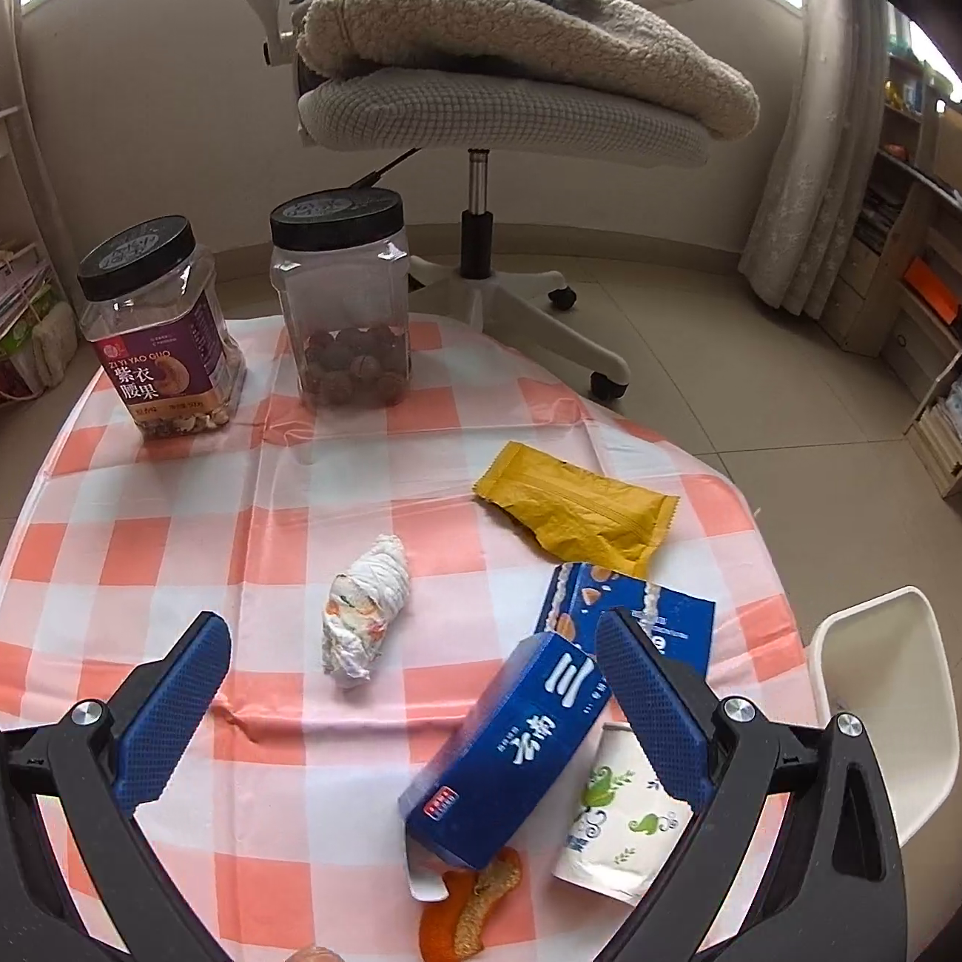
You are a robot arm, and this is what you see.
Which way, right or left, would the white tissue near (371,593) travel in the picture if someone kicked it straight at the yellow wrapper? -> right
Between the yellow wrapper and the white tissue, which has the larger pixel column number, counting from the image's left edge: the yellow wrapper or the white tissue? -> the yellow wrapper
